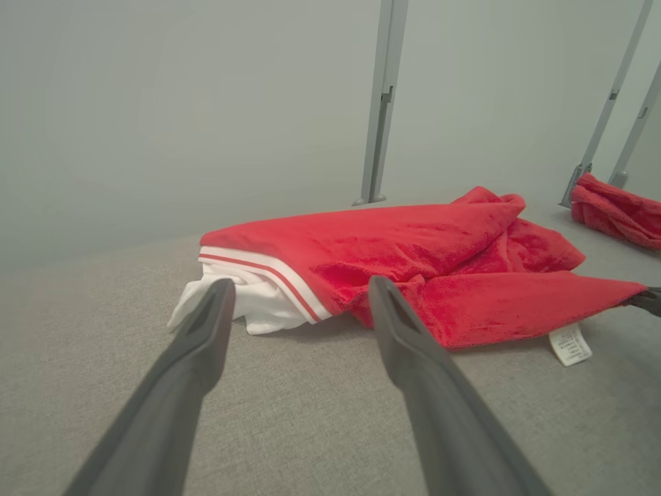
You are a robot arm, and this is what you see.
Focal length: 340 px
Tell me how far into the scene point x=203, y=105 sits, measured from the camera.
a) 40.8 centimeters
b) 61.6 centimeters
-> b
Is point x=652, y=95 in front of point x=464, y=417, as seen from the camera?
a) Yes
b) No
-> b
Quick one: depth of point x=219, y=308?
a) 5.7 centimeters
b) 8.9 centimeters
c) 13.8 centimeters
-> b
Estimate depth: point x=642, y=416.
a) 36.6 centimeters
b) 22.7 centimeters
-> b
